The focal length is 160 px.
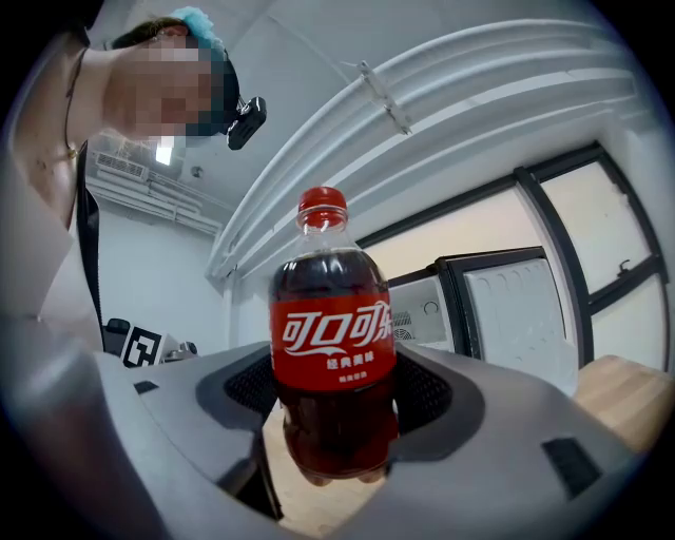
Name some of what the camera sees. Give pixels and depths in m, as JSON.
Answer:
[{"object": "cola bottle", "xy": [332, 343], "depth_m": 0.069}]

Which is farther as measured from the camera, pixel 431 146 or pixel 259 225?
pixel 259 225

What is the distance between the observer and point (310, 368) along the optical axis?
0.07 m

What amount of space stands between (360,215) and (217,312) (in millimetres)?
2498

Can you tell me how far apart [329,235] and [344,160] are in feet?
3.03

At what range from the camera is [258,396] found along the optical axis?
0.07 m

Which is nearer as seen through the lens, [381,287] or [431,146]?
[381,287]

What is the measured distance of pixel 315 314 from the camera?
72 mm

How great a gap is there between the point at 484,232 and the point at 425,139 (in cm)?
64.9

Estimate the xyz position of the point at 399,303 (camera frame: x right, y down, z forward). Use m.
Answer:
(0.210, 0.128, 0.528)

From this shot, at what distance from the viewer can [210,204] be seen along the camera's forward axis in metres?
2.20

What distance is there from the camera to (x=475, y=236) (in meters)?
0.79

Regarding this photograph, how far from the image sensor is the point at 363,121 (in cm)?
63.3

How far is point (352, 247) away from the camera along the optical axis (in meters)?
0.09

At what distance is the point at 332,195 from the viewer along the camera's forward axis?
10.3 centimetres

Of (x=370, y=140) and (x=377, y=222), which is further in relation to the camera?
(x=377, y=222)

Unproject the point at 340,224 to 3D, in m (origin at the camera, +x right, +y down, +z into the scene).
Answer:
(0.001, -0.028, 0.101)

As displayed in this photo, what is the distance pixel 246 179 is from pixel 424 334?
279.7cm
